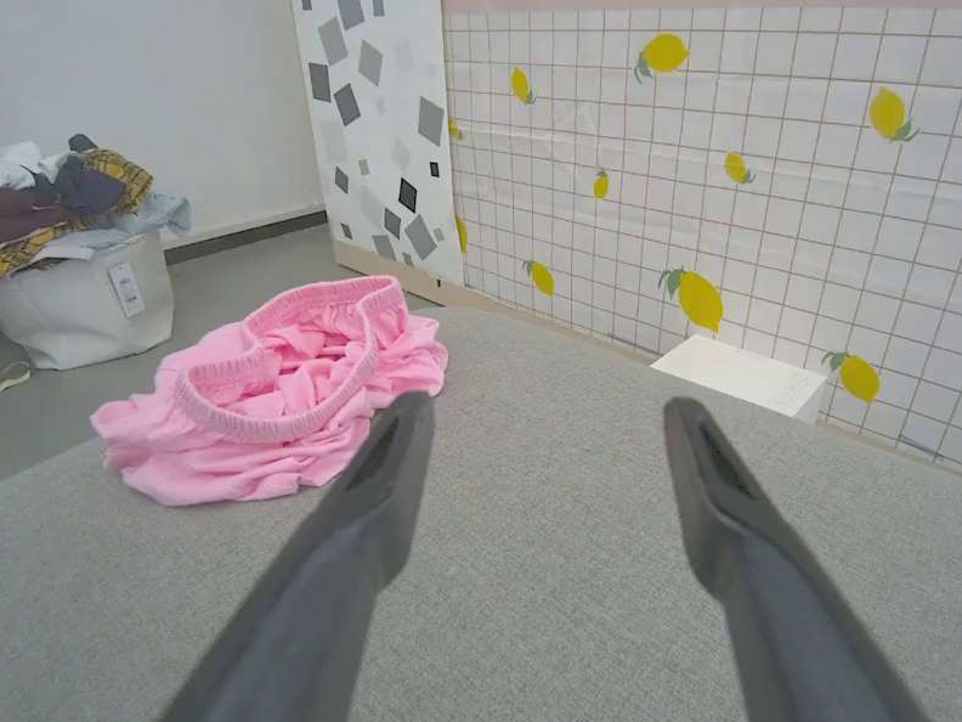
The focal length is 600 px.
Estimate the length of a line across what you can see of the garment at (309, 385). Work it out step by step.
Real size ≈ 22.3 cm
Endpoints: (128, 484), (430, 319)
Size in the image = √((430 - 128)² + (484 - 319)²) = 344 px
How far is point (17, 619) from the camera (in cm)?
28.8
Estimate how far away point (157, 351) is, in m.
1.33
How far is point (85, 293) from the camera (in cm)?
120.7
